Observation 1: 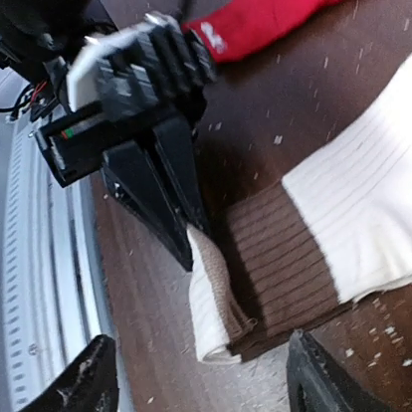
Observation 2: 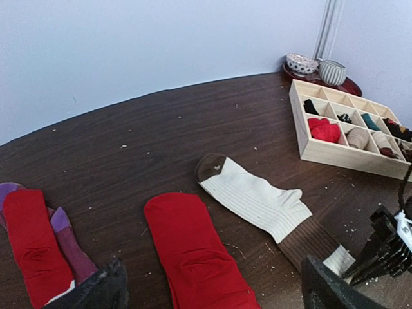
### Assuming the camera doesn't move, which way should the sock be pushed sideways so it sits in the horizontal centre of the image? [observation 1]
left

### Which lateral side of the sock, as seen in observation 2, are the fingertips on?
left

